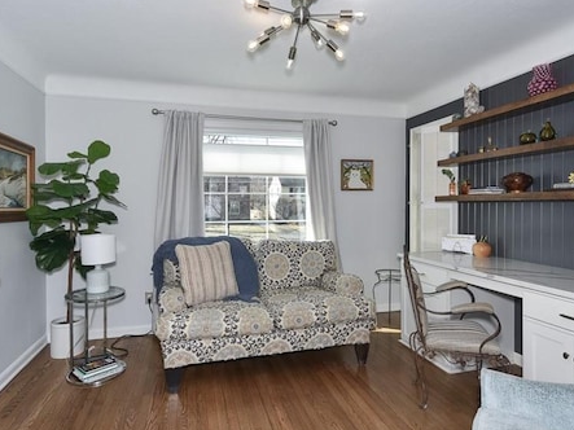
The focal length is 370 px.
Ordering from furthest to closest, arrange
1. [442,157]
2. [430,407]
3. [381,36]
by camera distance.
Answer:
[442,157]
[381,36]
[430,407]

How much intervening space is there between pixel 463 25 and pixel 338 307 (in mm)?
2177

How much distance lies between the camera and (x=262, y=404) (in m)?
2.32

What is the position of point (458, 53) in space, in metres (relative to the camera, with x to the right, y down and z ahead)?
(1.39, -1.31, 3.04)

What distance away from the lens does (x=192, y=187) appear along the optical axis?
3671mm

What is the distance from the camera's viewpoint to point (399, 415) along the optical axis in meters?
2.20

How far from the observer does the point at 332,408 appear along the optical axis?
2.27 m

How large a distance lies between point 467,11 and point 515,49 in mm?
869

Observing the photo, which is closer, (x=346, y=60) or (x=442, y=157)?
(x=346, y=60)

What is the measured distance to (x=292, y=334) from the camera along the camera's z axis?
8.89 ft

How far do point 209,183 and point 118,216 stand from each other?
3.14ft

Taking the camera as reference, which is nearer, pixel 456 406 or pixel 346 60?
pixel 456 406

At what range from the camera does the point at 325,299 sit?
2820mm

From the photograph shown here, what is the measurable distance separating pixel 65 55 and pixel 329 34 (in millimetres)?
2130

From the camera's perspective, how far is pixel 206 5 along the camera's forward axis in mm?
2257

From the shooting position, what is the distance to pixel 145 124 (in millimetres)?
3667

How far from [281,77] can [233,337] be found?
7.77 ft

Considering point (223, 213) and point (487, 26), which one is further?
point (223, 213)

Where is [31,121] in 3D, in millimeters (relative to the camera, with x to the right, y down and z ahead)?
(-2179, -799, 3115)

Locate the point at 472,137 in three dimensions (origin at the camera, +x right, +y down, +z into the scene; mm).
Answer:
(1720, -714, 3464)

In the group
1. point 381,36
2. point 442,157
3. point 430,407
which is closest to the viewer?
point 430,407

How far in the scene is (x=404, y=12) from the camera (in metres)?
2.37

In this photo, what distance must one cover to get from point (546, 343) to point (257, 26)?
8.67 ft
